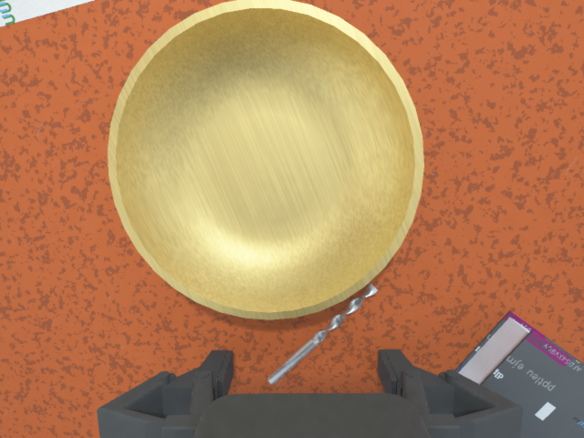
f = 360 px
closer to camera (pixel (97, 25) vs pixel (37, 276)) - pixel (97, 25)
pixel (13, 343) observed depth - 0.175 m
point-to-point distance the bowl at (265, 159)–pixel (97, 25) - 0.086 m
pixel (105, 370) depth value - 0.174 m
